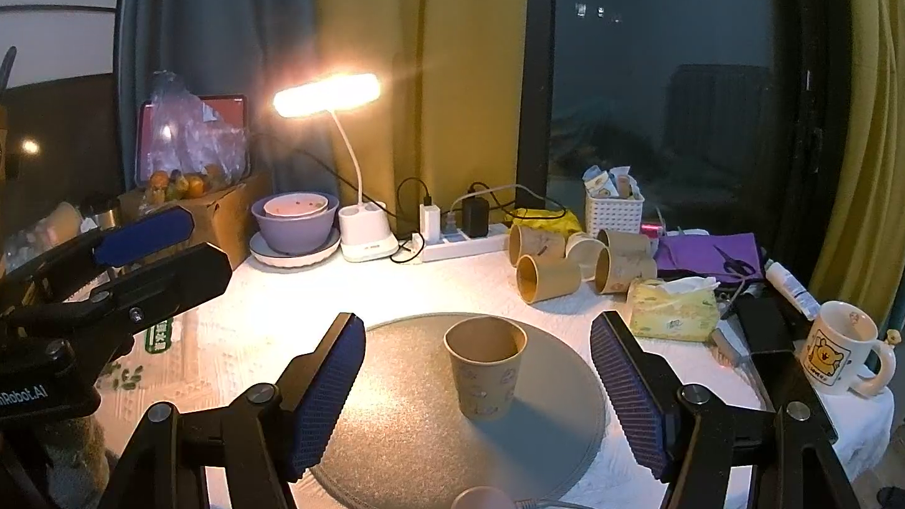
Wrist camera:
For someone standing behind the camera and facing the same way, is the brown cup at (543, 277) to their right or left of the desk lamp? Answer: right
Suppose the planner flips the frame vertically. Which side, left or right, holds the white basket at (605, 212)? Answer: right
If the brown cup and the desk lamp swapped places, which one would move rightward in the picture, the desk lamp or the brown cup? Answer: the desk lamp
